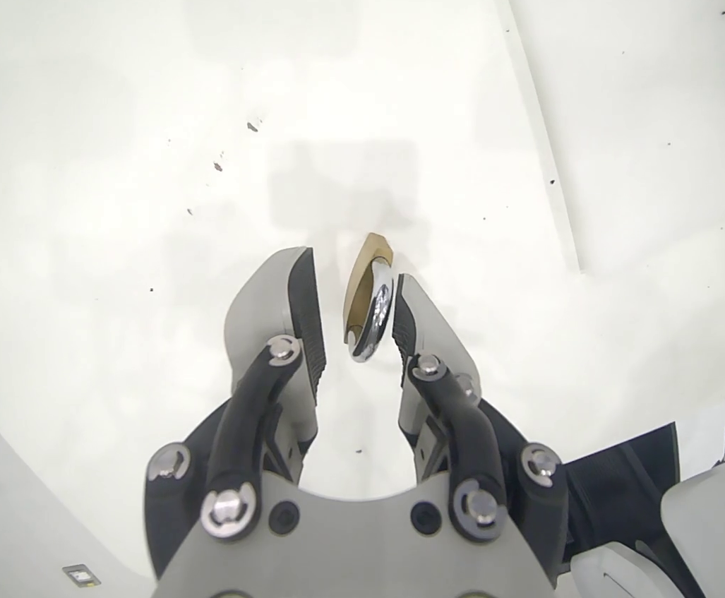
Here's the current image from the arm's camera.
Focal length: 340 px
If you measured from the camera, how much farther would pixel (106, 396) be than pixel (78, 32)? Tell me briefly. 68 millimeters farther.
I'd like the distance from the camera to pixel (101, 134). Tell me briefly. 147 millimeters or so.
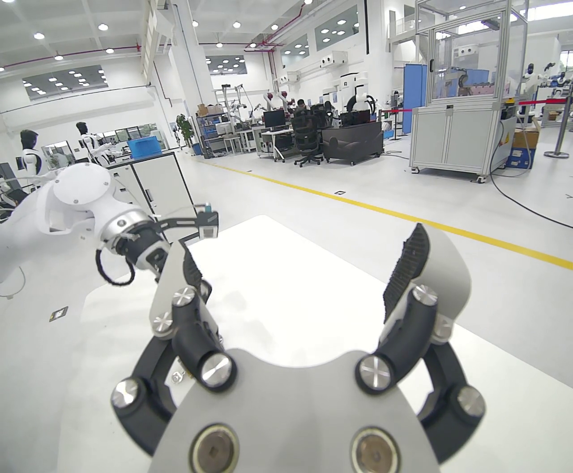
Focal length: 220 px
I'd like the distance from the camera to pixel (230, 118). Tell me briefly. 6123 millimeters or so.
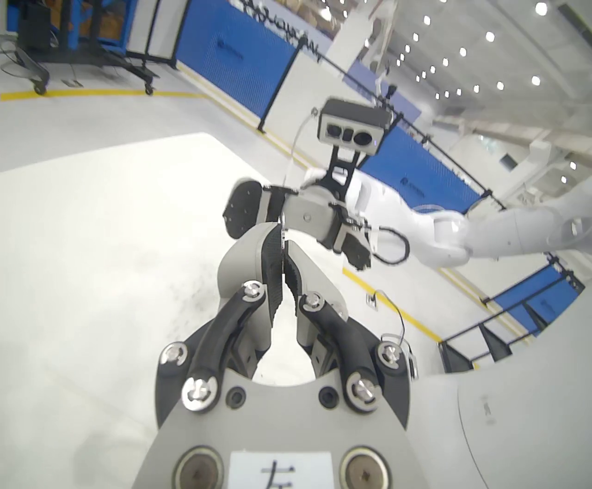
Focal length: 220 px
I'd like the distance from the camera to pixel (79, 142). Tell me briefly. 1260 millimeters or so.
